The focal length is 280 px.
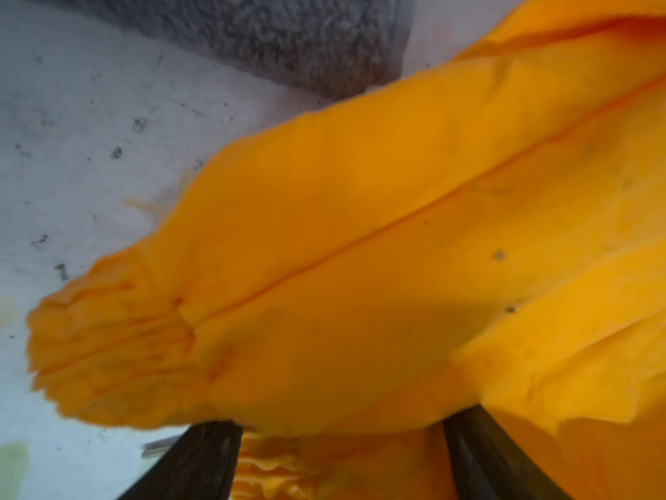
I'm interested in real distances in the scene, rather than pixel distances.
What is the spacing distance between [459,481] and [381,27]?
119 millimetres

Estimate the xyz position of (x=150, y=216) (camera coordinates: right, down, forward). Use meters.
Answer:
(-0.063, -0.011, 0.100)

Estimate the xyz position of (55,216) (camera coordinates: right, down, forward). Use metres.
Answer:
(-0.090, -0.010, 0.095)

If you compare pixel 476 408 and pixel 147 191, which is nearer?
pixel 476 408

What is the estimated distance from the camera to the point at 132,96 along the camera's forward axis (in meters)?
0.093

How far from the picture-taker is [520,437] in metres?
0.095

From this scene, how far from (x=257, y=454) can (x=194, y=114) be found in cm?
10.8

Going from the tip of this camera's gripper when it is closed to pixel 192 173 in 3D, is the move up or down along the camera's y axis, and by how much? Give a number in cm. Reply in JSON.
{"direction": "up", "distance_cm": 7.3}

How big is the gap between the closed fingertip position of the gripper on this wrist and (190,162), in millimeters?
93

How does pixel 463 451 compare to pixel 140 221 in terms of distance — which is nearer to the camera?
pixel 463 451

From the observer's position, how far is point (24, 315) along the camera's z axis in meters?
0.099

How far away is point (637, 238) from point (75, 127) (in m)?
0.159

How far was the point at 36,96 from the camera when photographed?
89mm

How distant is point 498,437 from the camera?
68mm

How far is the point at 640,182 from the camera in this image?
57 millimetres

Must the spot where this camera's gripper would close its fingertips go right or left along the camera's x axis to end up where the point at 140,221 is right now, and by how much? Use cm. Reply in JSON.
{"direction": "left", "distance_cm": 7.0}

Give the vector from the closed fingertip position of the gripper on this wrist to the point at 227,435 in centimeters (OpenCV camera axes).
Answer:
(-3.4, 0.0, -1.4)

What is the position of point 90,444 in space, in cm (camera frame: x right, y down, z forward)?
(-8.9, 6.7, 11.0)

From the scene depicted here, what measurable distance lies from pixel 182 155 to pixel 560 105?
0.360 ft

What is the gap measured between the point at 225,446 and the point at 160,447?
0.053 meters

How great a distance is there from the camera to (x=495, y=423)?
0.072m

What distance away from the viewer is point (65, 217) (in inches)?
3.77

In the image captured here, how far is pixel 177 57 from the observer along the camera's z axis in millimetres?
93

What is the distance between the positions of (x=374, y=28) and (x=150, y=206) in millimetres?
87
